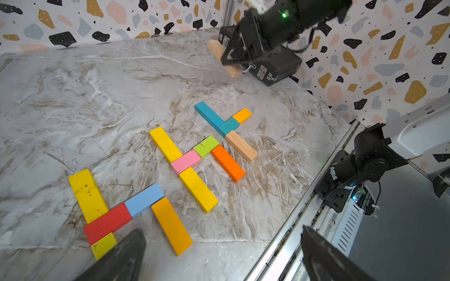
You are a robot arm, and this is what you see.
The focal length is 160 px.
does the yellow block at <175, 231> fall within 40 cm of gripper tips
Yes or no? Answer: yes
The yellow stub at <86, 191> closer than 10 cm to the fingertips? Yes or no? Answer: no
